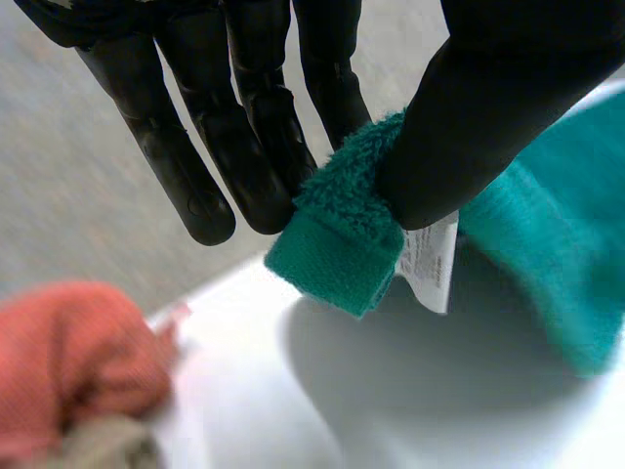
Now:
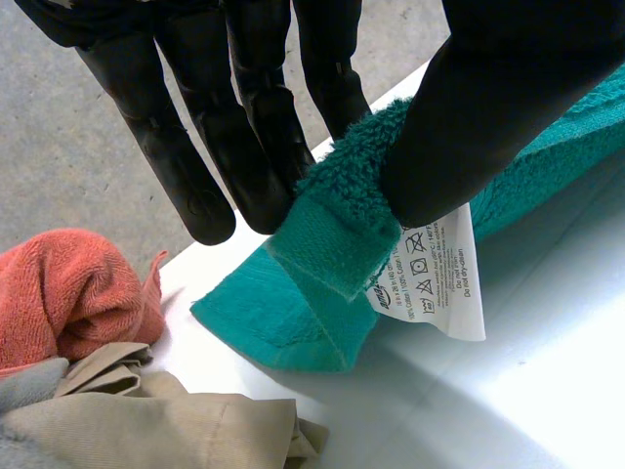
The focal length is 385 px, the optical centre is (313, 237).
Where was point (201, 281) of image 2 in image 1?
[215, 339]
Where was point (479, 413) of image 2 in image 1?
out of view
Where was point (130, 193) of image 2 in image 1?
[155, 225]
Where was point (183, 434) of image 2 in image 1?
out of view
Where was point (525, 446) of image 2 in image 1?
out of view
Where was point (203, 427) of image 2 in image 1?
out of view
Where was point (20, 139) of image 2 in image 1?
[58, 159]
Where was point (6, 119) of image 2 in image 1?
[48, 139]
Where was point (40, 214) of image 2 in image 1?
[62, 235]
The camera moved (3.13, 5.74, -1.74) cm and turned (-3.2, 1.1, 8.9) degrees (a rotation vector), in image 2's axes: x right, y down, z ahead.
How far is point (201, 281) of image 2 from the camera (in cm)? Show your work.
Same point in image 1: (215, 339)
Lens distortion: small
Corrected for the turn = (215, 339) rotated by (3.2, -1.1, -8.9) degrees = (224, 331)
Disparity in y = 331 − 281 = 50 px
Pixels from centre = 331 − 237 = 94 px
Depth = (focal length × move down − pixels from centre × move ahead) ÷ disparity = (385 × 5.74 − 94 × (-1.74)) ÷ 50 = (2209.9 − (-163.56)) ÷ 50 = 2373.46 ÷ 50 = 47.5 cm
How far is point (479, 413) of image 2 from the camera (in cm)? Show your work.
Same point in image 1: out of view, so can't triangulate
Depth ≈ 16.1 cm
